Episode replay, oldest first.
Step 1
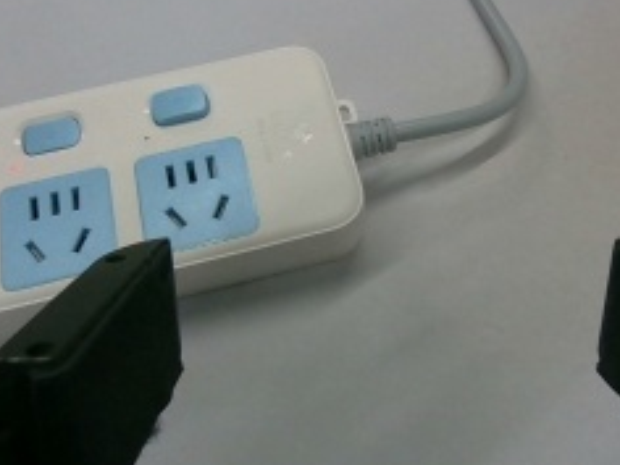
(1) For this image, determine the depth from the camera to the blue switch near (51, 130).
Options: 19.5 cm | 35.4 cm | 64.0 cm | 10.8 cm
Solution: 19.5 cm
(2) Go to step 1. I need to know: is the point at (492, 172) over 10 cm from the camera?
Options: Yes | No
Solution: Yes
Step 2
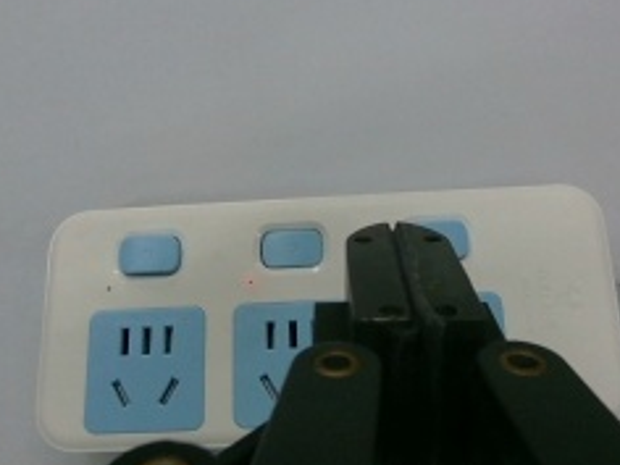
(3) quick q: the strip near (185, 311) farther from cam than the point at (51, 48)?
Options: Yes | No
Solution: No
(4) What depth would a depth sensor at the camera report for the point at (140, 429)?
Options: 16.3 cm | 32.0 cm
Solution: 16.3 cm
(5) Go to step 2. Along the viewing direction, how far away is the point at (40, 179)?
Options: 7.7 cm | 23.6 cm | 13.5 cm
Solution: 23.6 cm
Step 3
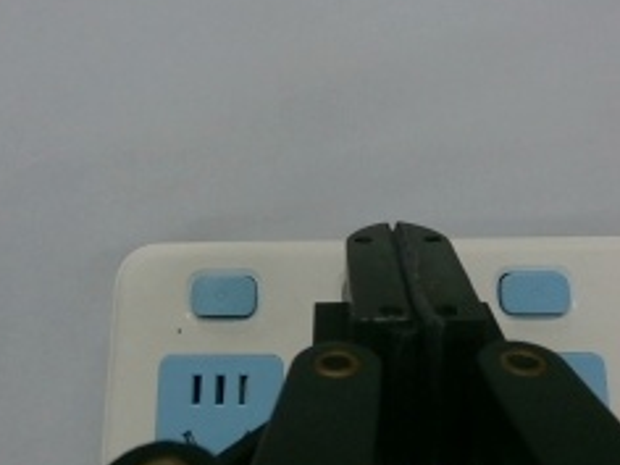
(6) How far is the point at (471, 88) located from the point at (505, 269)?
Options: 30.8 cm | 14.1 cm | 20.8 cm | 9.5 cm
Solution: 9.5 cm
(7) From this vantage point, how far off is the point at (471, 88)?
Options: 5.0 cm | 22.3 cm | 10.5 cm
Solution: 22.3 cm
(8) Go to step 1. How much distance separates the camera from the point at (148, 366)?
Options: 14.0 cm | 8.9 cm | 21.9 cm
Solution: 8.9 cm
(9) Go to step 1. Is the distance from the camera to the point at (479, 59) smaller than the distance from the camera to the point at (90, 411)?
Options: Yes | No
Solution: No
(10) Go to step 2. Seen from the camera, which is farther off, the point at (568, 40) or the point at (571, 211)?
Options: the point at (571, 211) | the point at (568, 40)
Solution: the point at (568, 40)
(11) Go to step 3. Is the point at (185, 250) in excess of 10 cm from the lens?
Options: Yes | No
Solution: Yes
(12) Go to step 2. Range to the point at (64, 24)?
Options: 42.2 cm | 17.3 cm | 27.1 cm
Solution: 27.1 cm
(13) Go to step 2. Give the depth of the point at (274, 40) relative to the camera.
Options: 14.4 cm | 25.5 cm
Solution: 25.5 cm
